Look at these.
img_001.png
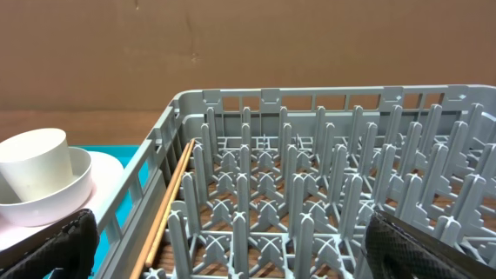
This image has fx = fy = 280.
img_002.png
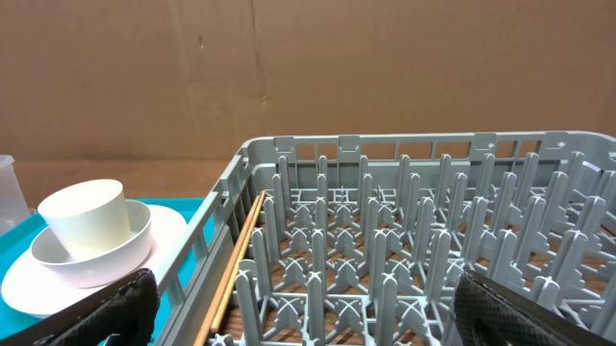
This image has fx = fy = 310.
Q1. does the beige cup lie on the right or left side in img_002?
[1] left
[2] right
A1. 1

